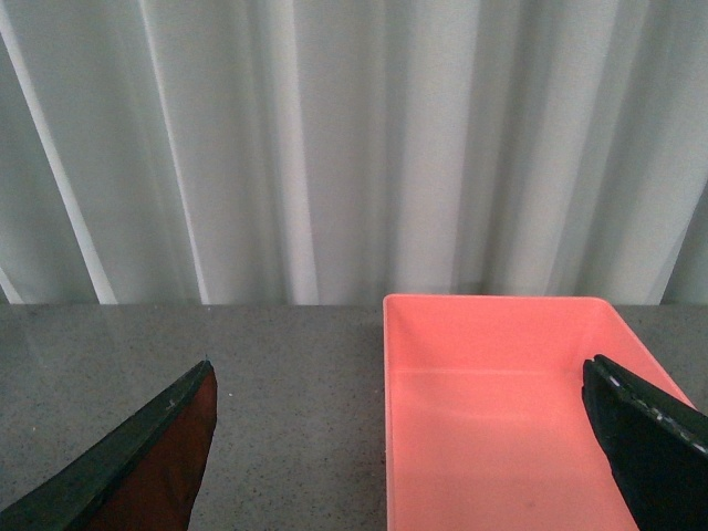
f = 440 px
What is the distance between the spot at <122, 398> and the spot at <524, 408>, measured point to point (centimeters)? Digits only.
45.9
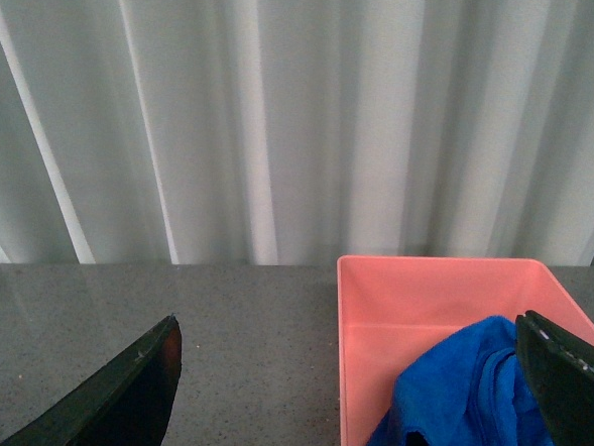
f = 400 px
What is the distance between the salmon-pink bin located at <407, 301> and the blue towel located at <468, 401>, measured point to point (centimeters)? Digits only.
16.3
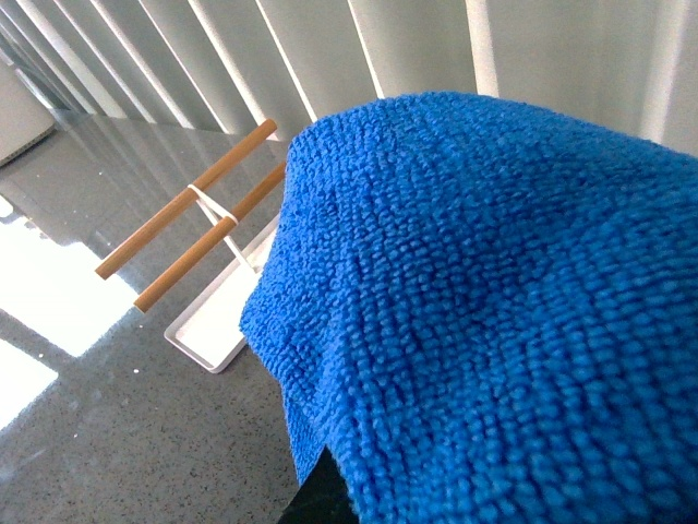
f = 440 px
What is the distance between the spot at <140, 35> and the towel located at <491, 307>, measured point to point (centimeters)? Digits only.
95.6
